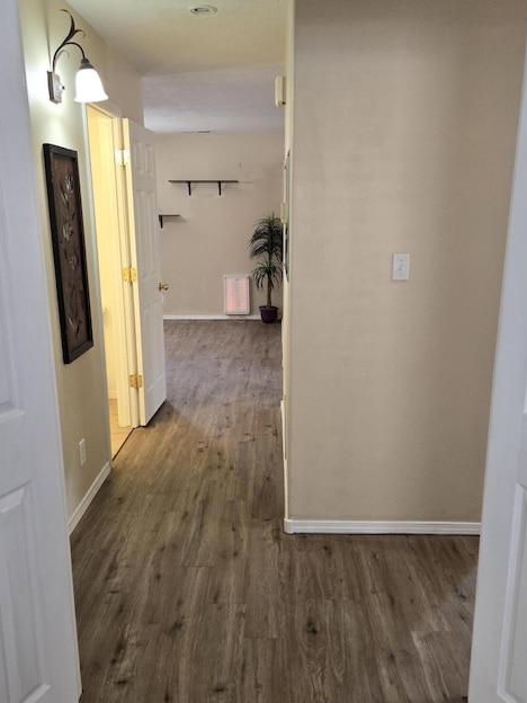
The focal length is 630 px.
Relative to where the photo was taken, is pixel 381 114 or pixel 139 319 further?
pixel 139 319

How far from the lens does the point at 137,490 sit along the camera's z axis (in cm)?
350

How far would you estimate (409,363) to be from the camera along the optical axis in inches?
111

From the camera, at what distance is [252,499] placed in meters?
3.37

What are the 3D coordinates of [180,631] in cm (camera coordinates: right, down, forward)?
(-30, 103, 226)

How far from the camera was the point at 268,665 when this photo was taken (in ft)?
6.84

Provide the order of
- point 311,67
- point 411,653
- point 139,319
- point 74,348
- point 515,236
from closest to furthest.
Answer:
1. point 515,236
2. point 411,653
3. point 311,67
4. point 74,348
5. point 139,319

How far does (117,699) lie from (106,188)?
10.8 ft

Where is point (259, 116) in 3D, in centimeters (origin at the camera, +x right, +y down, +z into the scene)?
(-4, -246, 674)

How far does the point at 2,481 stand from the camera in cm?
148

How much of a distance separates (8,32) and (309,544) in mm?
2299

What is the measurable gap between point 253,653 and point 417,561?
3.04 ft

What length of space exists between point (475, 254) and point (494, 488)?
53.9 inches

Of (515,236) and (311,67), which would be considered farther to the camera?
(311,67)

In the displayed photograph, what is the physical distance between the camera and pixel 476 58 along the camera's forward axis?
2563 mm

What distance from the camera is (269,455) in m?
4.00

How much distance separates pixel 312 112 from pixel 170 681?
2195 millimetres

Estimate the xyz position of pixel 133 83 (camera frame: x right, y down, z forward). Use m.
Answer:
(-0.89, -1.83, 4.41)

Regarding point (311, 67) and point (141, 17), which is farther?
point (141, 17)

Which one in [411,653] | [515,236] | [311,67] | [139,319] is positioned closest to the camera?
[515,236]

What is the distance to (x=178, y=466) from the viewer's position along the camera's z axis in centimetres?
382

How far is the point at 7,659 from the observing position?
5.02ft

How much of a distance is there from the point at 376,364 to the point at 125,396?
2.29 m
